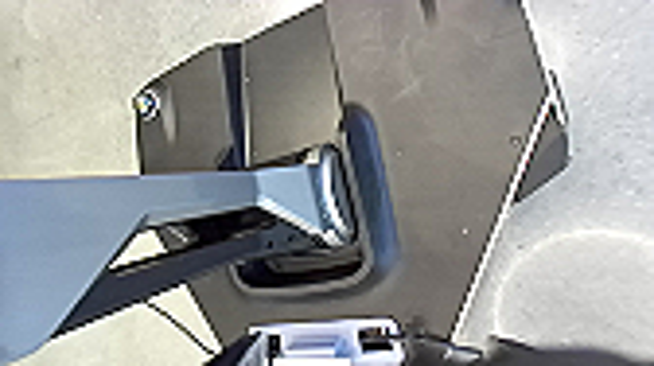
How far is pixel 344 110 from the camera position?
0.45 meters

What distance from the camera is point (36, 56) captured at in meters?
1.21

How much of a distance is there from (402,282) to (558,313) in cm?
40.6

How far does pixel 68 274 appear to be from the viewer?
176mm

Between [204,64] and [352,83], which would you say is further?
[204,64]

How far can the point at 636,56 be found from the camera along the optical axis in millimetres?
557

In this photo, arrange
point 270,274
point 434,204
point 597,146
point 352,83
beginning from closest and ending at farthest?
point 434,204 → point 352,83 → point 270,274 → point 597,146

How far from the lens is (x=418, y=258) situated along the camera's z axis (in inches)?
15.70

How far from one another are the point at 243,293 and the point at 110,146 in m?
0.84

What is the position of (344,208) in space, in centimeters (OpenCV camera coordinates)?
(2.0, 2.8, 39.0)

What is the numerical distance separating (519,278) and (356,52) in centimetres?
50.5

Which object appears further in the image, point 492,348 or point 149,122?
point 149,122

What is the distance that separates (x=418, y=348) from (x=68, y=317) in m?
0.34

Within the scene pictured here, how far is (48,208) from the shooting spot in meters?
0.17

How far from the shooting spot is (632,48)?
1.833 ft

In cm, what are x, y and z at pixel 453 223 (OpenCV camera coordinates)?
(14.0, 4.5, 38.7)

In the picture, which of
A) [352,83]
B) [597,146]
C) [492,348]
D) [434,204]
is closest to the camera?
[492,348]

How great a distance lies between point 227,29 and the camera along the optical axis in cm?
88.0

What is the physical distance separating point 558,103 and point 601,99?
31.2 centimetres

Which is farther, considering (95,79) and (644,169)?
(95,79)

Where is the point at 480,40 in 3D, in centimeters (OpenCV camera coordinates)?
(17.3, -15.9, 39.3)

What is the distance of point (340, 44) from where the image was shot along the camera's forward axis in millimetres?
472

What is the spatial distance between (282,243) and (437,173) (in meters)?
0.19
